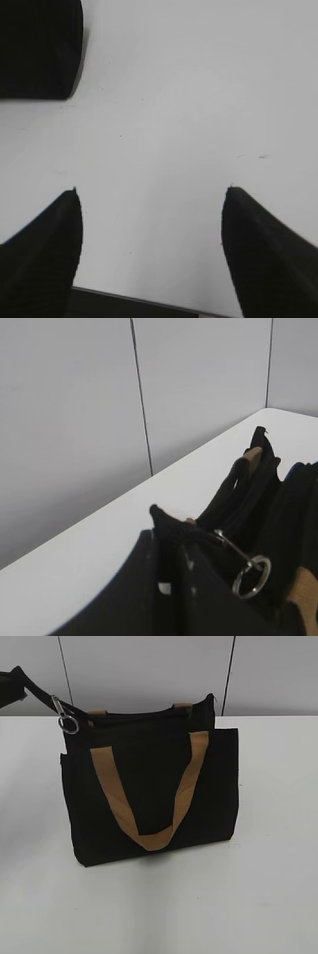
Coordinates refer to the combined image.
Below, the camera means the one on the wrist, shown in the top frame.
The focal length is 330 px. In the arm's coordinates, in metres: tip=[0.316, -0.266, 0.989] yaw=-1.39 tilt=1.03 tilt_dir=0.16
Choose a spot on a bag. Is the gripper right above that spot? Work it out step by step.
Bag: pixel (23, 54)
Spot straight below the gripper: (143, 312)
Error right in the picture ~ -0.138 m
Error up in the picture ~ 0.257 m
Picture right, in the arm's axes = (cos(yaw), sin(yaw)) = (cos(-1.39), sin(-1.39)) = (0.180, -0.984)
Picture up, in the arm's axes = (-sin(yaw), cos(yaw)) = (0.984, 0.180)
Move = error right * picture right + error up * picture up = -0.138 * (0.180, -0.984) + 0.257 * (0.984, 0.180) = (0.228, 0.182) m
Target = tip + move = (0.316, -0.266) + (0.228, 0.182) = (0.544, -0.084) m
Length of the move = sqrt(0.228**2 + 0.182**2) = 0.292 m
Lined up (within 0.02 m)? 0.292 >= 0.02, so no
